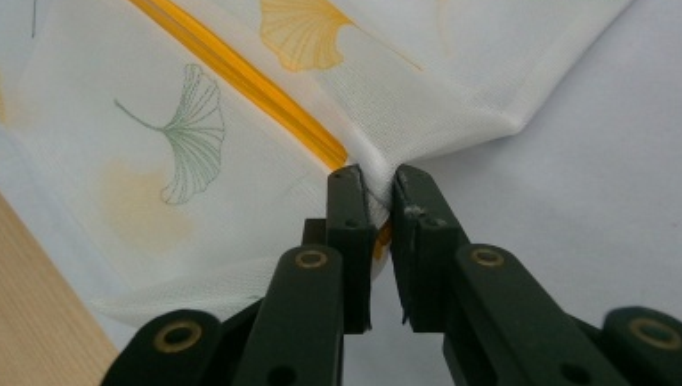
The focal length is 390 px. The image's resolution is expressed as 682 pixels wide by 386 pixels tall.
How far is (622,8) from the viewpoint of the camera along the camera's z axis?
0.147 m

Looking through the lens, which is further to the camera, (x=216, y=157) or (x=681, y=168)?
(x=216, y=157)

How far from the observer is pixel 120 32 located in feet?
0.612

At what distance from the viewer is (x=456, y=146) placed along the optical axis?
0.440 ft

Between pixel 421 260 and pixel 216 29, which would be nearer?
pixel 421 260

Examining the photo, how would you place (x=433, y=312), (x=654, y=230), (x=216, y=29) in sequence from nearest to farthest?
(x=433, y=312)
(x=654, y=230)
(x=216, y=29)

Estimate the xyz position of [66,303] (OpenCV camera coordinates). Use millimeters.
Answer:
(-128, 52, 185)

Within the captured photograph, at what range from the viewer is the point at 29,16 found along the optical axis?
217mm

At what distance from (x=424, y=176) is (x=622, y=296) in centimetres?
8.2

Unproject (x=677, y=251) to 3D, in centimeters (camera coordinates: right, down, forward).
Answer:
(10.9, 1.9, 12.1)

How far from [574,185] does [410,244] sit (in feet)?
0.290

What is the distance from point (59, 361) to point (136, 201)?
0.262 ft

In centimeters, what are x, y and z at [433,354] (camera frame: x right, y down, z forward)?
(3.2, 5.5, 13.2)

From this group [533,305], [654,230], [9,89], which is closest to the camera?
[533,305]

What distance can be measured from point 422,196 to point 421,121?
0.051 m

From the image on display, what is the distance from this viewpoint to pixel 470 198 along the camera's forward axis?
0.140 metres

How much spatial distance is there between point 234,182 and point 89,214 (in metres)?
0.075

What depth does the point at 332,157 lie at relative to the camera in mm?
139

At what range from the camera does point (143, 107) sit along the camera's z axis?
181mm

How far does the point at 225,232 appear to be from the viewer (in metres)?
0.164

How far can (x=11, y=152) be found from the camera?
0.659 ft

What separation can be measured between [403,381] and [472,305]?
0.083m

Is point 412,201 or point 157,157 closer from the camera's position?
point 412,201
